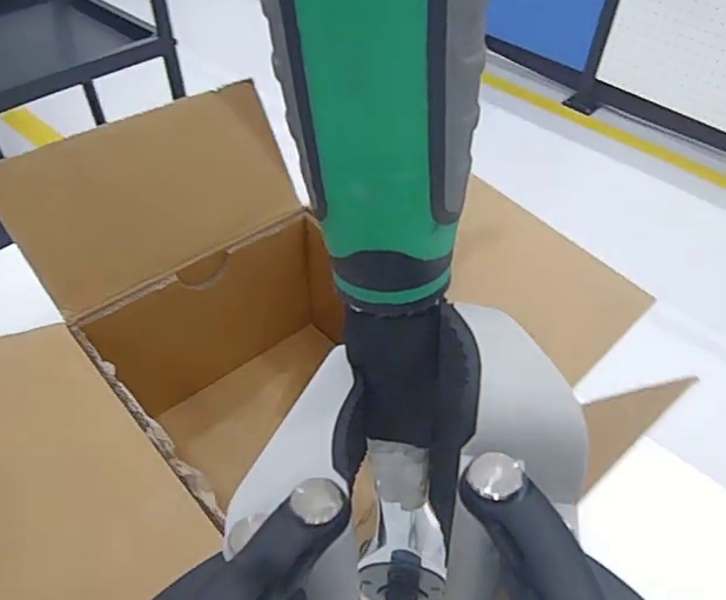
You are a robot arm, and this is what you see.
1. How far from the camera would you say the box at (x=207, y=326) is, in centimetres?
About 56.4 cm.
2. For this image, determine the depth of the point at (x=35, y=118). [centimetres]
About 218.1 cm.
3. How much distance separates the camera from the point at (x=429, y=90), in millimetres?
About 74 mm.
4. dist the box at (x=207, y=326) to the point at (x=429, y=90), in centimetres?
About 51.9 cm.
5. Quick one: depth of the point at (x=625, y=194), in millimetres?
About 2007 mm.
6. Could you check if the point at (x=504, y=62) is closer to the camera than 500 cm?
Yes.
